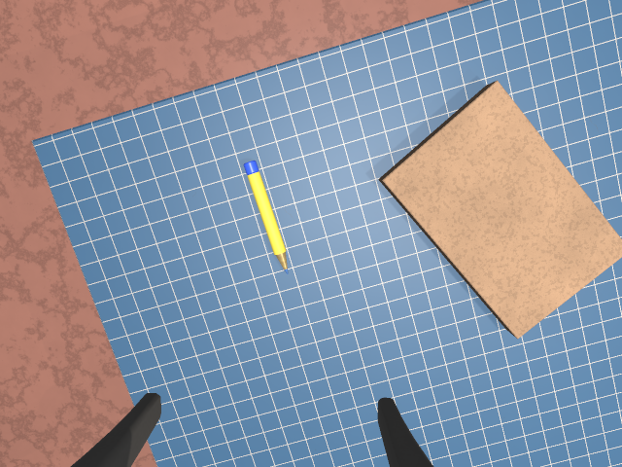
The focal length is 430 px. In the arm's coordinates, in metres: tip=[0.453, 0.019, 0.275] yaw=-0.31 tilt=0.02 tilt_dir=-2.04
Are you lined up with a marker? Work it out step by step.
Marker: pixel (266, 212)
Spot straight below the gripper: (299, 237)
Gap right in the image ≈ -0.030 m
Gap up in the image ≈ 0.024 m
Image right, in the arm's axes = (cos(yaw), sin(yaw)) = (cos(-0.31), sin(-0.31)) = (0.952, -0.305)
Image up, in the arm's axes = (-sin(yaw), cos(yaw)) = (0.305, 0.952)
Move = gap right × image right + gap up × image up = -0.030 × (0.952, -0.305) + 0.024 × (0.305, 0.952) = (-0.021, 0.032) m
New position = tip + move = (0.453, 0.019) + (-0.021, 0.032) = (0.432, 0.051) m
Distance to move = √((-0.021)² + 0.032²) = 0.038 m
Lined up (within 0.02 m)? 0.038 ≥ 0.02, so no
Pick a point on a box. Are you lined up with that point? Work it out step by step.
Box: pixel (503, 210)
Spot straight below the gripper: (299, 237)
Gap right in the image ≈ 0.178 m
Gap up in the image ≈ 0.033 m
Image right, in the arm's axes = (cos(yaw), sin(yaw)) = (cos(-0.31), sin(-0.31)) = (0.952, -0.305)
Image up, in the arm's axes = (-sin(yaw), cos(yaw)) = (0.305, 0.952)
Move = gap right × image right + gap up × image up = 0.178 × (0.952, -0.305) + 0.033 × (0.305, 0.952) = (0.180, -0.023) m
New position = tip + move = (0.453, 0.019) + (0.180, -0.023) = (0.633, -0.004) m
Distance to move = √(0.180² + (-0.023)²) = 0.181 m
Lined up (within 0.02 m)? 0.181 ≥ 0.02, so no
